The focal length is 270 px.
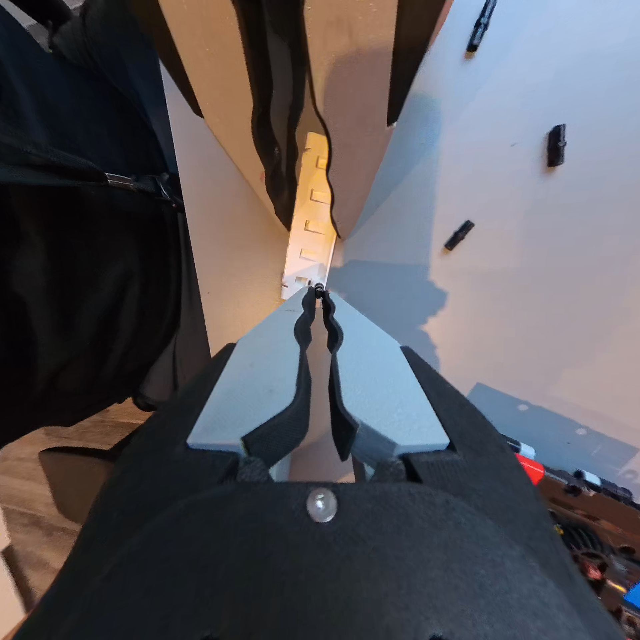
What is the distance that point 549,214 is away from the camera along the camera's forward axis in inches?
5.09

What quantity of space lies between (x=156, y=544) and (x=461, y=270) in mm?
157

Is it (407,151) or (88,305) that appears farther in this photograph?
(88,305)

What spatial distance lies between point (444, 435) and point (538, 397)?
0.417ft

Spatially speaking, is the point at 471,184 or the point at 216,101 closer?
the point at 216,101

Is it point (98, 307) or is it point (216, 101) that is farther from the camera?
point (98, 307)

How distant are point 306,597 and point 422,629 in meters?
0.016

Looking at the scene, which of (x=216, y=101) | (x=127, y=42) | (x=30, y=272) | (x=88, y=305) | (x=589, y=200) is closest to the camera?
(x=216, y=101)

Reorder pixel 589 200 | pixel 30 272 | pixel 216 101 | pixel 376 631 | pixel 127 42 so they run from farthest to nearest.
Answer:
pixel 127 42 → pixel 30 272 → pixel 589 200 → pixel 216 101 → pixel 376 631

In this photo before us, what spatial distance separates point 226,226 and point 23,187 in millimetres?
118

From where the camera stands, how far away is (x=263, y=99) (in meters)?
0.100

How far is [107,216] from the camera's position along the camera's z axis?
201mm

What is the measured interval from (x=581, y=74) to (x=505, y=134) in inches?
1.27

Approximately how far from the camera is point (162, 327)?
0.865 ft

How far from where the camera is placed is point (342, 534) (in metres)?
0.046

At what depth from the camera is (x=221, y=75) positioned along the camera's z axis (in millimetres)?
91

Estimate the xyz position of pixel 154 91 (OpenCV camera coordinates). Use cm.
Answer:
(-15.0, -20.7, 24.3)

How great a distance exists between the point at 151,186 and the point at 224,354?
0.204 metres

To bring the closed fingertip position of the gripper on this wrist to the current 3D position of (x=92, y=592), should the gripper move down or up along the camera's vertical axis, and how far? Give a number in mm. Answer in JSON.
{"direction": "down", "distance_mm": 54}

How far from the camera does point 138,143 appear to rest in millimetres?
233

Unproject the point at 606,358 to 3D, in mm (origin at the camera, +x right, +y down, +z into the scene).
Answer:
(148, 20, 139)

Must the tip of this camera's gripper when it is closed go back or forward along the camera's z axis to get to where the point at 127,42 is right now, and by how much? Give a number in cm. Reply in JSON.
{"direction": "forward", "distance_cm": 8.7}

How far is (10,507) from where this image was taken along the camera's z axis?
172.7cm

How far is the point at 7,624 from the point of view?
1.753 meters

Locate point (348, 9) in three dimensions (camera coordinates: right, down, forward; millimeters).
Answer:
(7, -81, 70)

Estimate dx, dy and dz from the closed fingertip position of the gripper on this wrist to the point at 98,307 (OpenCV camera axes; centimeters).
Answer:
(-16.9, 0.4, 5.3)

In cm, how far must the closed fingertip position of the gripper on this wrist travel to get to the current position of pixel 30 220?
18.1
